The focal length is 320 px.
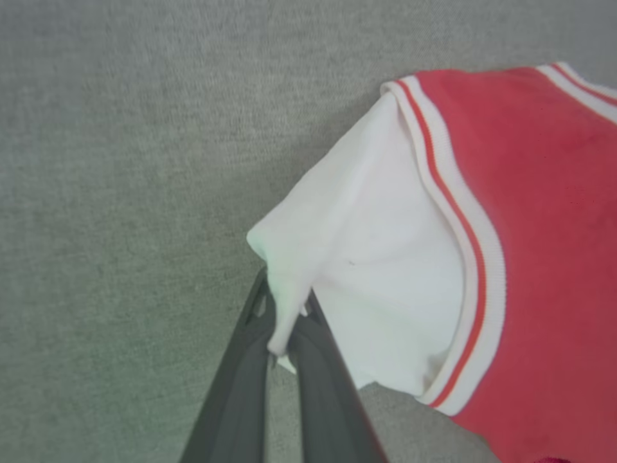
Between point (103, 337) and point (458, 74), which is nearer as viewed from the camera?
point (103, 337)

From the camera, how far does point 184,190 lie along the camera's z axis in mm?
121

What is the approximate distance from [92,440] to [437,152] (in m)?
0.185

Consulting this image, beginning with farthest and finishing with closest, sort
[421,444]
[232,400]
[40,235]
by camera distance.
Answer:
1. [421,444]
2. [40,235]
3. [232,400]

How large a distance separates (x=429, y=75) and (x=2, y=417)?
8.87 inches

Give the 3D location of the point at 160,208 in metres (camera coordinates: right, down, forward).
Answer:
(-0.057, -0.009, 0.118)

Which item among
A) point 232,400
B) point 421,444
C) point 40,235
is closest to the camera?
point 232,400

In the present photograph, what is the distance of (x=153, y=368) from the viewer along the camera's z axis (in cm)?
11.7

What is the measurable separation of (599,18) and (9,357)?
0.364 meters

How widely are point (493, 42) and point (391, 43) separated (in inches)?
2.54

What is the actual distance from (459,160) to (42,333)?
19.2 cm

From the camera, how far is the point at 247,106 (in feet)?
0.424

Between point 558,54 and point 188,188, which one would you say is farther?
point 558,54

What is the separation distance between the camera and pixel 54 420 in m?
0.107

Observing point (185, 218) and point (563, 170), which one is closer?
point (185, 218)

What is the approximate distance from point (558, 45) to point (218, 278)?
0.233m

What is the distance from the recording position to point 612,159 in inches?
7.15

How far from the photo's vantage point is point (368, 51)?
0.148 meters

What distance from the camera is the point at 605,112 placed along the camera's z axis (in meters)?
0.192

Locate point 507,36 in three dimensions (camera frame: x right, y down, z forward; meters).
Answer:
(0.110, -0.108, 0.175)

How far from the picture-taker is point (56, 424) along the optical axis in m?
0.107

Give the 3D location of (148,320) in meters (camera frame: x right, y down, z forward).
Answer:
(-0.061, 0.034, 0.116)

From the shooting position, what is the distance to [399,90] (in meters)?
0.145
